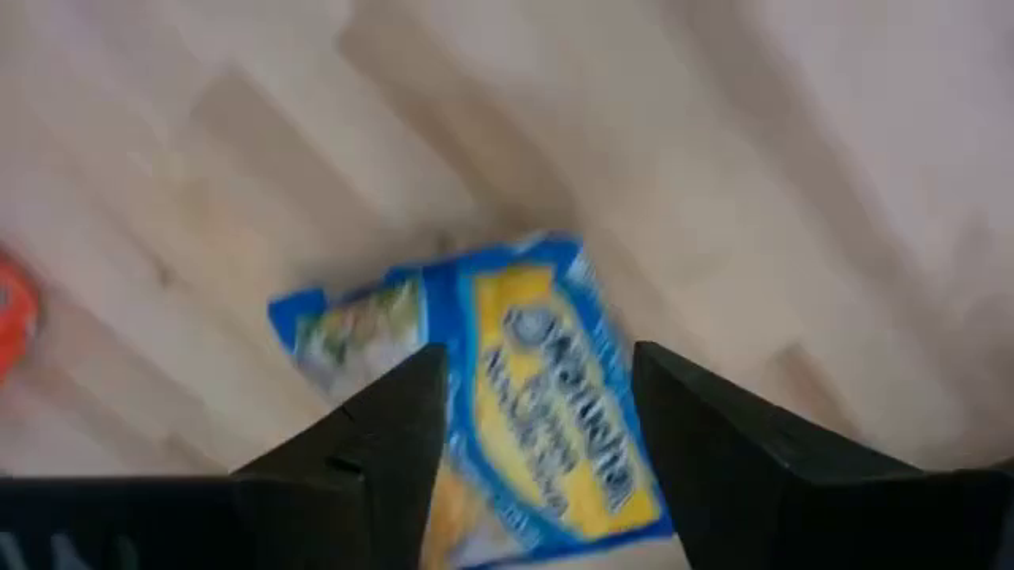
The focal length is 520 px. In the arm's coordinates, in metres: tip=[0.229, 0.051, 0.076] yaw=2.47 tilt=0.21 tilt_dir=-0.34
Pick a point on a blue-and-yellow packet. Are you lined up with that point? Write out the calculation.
Blue-and-yellow packet: at (507, 388)
Spot straight below the gripper: (577, 259)
Offset right in the picture ≈ -0.019 m
Offset up in the picture ≈ -0.043 m
Picture right, in the arm's axes = (cos(yaw), sin(yaw)) = (cos(2.47), sin(2.47)) = (-0.783, 0.622)
Picture up, in the arm's axes = (-sin(yaw), cos(yaw)) = (-0.622, -0.783)
Move = offset right × picture right + offset up × picture up = -0.019 × (-0.783, 0.622) + (-0.043) × (-0.622, -0.783) = (0.042, 0.022) m
Goal = tip + move = (0.229, 0.051) + (0.042, 0.022) = (0.271, 0.073) m
Distance to move = √(0.042² + 0.022²) = 0.047 m
Lined up (within 0.02 m)? 0.047 ≥ 0.02, so no
